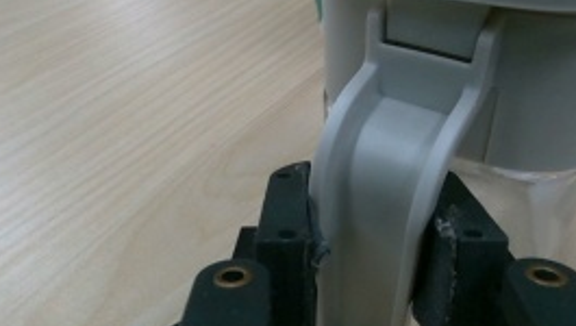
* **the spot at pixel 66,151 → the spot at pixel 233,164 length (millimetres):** 82
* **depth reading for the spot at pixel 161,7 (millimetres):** 334
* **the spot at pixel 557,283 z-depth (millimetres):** 65
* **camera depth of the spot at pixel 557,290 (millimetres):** 64
